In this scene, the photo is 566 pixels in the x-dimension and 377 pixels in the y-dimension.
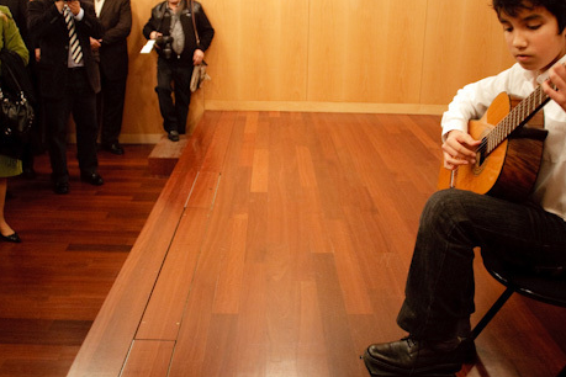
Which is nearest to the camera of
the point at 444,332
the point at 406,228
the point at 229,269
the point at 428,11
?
the point at 444,332

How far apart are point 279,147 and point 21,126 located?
186 cm

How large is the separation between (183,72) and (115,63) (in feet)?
2.17

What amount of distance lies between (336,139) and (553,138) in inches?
113

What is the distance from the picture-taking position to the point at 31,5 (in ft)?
12.2

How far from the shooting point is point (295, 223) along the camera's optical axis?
9.12 feet

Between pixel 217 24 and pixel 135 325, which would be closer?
pixel 135 325

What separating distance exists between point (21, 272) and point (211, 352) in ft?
5.79

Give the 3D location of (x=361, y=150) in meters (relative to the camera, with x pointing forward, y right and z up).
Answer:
(4.00, 0.60, 0.30)

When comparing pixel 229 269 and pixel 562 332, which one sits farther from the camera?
pixel 229 269

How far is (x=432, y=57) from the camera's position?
5142mm

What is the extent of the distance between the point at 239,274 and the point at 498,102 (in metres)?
1.27

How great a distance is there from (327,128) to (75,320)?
8.90 ft

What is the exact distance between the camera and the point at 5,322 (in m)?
2.59

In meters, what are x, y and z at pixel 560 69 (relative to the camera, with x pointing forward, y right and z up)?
(1.14, 0.61, 0.26)

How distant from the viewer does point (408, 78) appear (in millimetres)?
5208

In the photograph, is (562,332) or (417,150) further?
(417,150)

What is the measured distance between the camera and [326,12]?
5.07 meters

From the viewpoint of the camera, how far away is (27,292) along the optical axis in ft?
9.36

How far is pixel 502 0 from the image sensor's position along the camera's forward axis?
1.40 metres

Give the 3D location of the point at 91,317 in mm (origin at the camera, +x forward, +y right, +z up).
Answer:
(2674, -969, -646)

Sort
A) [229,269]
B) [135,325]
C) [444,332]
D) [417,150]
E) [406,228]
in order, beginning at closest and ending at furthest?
[444,332], [135,325], [229,269], [406,228], [417,150]

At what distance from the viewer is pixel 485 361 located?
5.92ft
